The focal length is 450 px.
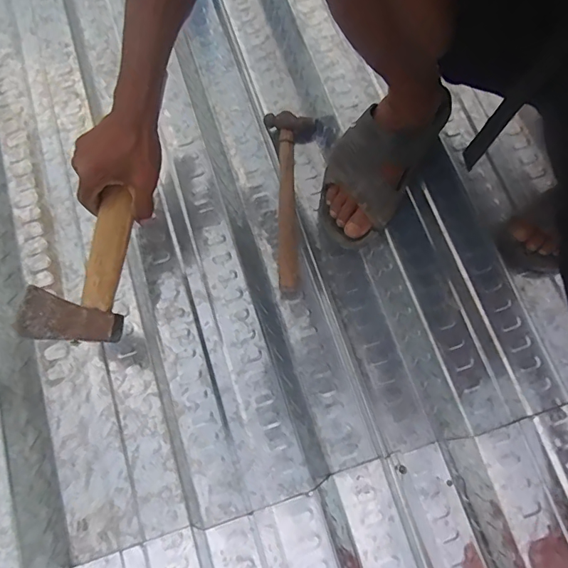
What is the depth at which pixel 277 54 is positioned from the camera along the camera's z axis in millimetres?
732

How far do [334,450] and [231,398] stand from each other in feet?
0.486

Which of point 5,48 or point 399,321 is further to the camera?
point 5,48

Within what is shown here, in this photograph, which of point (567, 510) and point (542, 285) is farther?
point (542, 285)

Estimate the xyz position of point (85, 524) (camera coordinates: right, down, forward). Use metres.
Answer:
(-0.237, 0.287, 0.536)

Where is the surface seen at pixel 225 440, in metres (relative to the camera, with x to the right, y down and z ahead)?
(-0.066, 0.180, 0.514)

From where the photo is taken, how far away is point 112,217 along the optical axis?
19.05 inches

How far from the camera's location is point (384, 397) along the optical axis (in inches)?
22.94

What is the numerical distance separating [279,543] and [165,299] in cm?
30.7

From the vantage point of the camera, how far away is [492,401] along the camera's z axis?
53.4 cm

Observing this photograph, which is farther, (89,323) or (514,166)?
(514,166)

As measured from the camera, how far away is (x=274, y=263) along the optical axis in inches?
24.89

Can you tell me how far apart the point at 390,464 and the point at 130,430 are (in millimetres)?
327

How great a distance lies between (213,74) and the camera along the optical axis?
28.47 inches

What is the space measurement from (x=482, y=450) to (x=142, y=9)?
0.581m

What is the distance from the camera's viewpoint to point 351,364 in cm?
59.2

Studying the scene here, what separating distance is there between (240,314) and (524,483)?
37.6 centimetres

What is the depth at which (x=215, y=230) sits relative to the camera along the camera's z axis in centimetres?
58.6

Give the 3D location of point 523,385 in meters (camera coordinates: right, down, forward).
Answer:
(0.288, 0.122, 0.539)

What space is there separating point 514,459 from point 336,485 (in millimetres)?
207

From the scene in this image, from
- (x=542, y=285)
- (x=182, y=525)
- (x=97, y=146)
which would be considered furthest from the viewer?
(x=542, y=285)

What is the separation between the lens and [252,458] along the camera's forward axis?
1.664ft

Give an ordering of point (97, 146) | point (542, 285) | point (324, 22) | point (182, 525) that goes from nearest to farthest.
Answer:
point (97, 146) → point (182, 525) → point (542, 285) → point (324, 22)
